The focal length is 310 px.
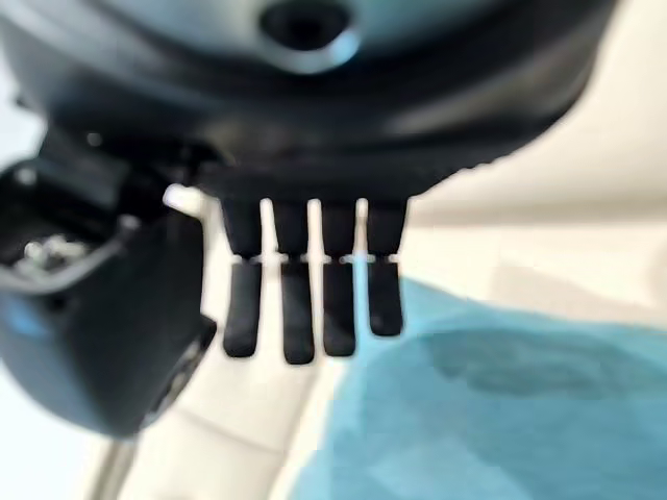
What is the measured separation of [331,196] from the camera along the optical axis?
0.282 ft

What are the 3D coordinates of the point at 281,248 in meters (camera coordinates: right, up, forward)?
(-0.021, 0.005, 0.129)

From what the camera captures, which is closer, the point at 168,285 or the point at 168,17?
the point at 168,17

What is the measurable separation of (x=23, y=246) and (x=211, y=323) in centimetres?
4.5

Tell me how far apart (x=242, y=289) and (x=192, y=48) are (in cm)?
9.6

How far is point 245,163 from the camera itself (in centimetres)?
6.3

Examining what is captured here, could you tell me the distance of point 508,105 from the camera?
5.2 cm

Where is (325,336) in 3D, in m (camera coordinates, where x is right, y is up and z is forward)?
(-0.003, -0.031, 0.128)

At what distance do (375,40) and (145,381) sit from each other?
80 millimetres

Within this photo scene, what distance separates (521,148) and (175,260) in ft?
0.244

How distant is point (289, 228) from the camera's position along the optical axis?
0.123 meters

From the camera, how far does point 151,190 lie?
59 mm

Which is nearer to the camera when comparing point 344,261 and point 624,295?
point 344,261

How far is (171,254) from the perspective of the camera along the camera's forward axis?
6.6 cm

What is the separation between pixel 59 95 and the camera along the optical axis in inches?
1.87

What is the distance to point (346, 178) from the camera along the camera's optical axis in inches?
2.79

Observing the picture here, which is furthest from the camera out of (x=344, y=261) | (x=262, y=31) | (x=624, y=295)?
(x=624, y=295)

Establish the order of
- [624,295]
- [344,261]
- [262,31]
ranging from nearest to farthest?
1. [262,31]
2. [344,261]
3. [624,295]

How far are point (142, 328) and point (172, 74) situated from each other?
0.048m

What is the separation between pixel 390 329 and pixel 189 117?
10.2cm

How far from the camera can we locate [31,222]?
2.08 inches

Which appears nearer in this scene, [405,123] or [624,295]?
[405,123]

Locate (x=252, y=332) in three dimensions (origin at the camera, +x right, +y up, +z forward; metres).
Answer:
(-0.032, -0.029, 0.126)
